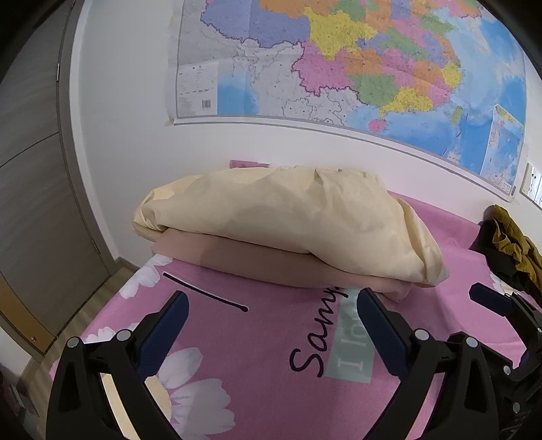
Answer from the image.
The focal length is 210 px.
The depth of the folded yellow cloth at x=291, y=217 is 22.3 cm.
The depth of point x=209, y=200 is 25.8 cm.
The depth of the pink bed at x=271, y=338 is 18.3 cm.
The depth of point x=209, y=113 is 43.5 cm.
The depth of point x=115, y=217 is 86.4 cm.
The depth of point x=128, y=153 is 59.6 cm.
